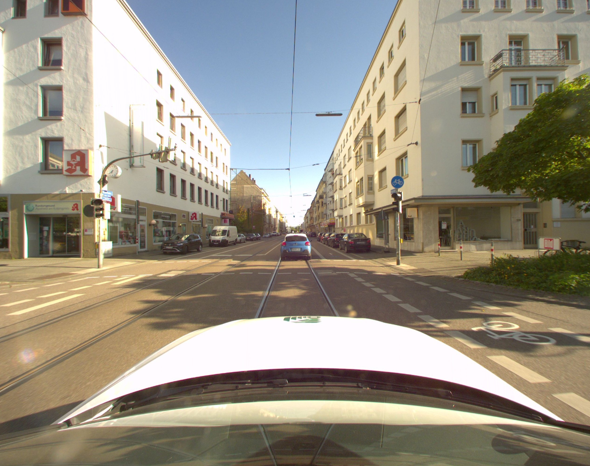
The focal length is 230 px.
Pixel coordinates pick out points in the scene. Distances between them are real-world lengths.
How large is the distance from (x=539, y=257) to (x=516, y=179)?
2.55m

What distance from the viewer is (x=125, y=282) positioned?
297 inches

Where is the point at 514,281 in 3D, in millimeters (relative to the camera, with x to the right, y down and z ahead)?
(5952, 1307, 6060)

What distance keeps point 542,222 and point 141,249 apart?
91.9ft

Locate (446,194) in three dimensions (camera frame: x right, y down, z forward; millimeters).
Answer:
(9276, -2305, 13680)

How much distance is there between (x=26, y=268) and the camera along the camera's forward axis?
35.3 ft

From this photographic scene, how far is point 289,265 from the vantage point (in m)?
10.6

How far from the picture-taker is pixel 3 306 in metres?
5.19

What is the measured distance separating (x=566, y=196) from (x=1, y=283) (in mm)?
17702

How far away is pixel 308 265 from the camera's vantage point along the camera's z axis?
34.4ft

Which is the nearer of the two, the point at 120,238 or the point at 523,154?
the point at 523,154

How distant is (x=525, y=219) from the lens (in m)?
14.1

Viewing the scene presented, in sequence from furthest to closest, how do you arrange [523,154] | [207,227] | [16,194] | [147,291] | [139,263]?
[207,227], [16,194], [139,263], [523,154], [147,291]

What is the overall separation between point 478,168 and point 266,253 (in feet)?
41.4

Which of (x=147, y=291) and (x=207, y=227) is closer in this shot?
(x=147, y=291)

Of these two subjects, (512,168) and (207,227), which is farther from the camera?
(207,227)

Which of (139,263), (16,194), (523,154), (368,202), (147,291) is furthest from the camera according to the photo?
(368,202)

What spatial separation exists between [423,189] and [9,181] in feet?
82.6

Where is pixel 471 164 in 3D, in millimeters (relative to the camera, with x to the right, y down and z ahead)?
(6848, -2618, 8641)

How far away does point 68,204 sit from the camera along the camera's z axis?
46.2 feet

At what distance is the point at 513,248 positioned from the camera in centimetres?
1362

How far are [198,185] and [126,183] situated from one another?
40.2 ft

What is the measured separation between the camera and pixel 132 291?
641 cm
